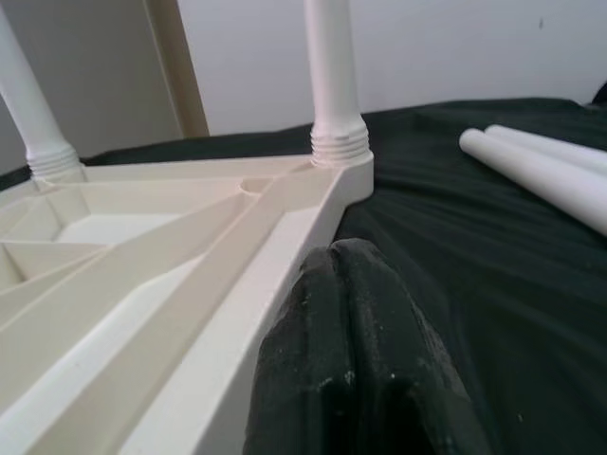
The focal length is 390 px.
Q1. What's the z-distance of point <487, 313> from the camera in cm?
A1. 19.1cm

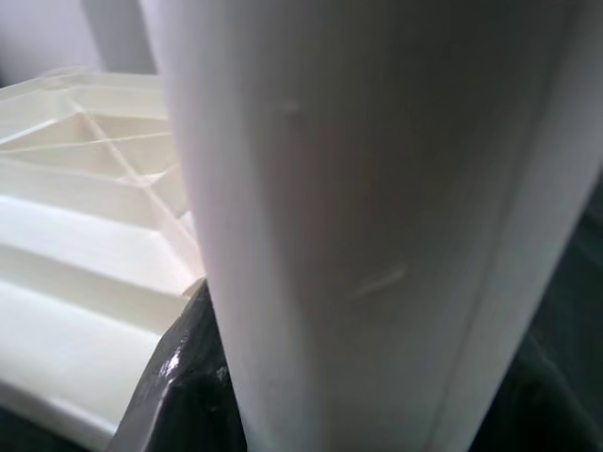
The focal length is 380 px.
Q2. What's the z-distance of point <181, 41> from the camera in cm?
A2. 4.7cm

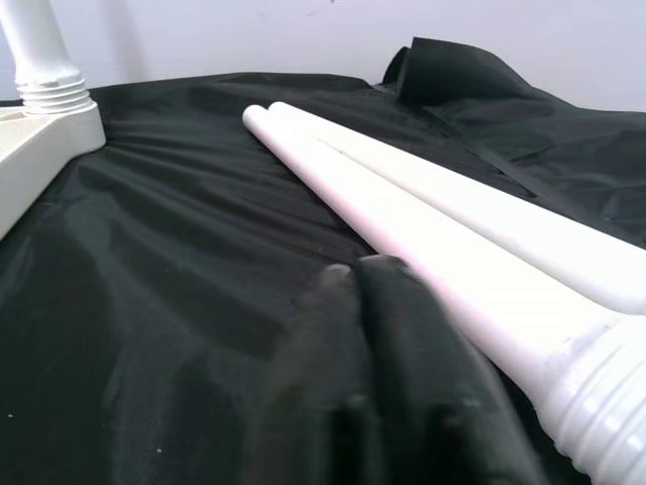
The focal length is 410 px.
Q3. What's the z-distance of point <208, 296> from the camera in cm?
A3. 18.4cm

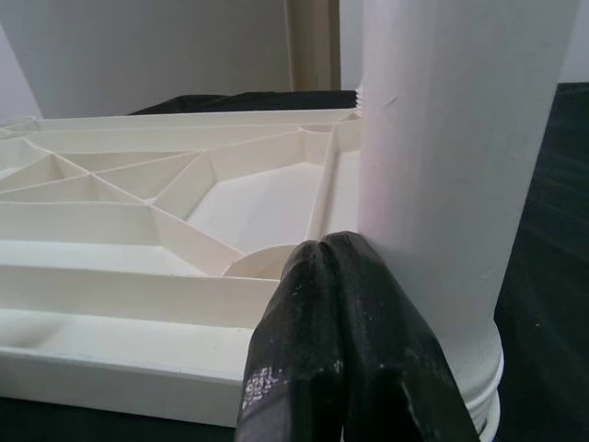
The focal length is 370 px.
Q4. What's the z-distance of point <541, 402> from the camera in cm?
A4. 13.1cm

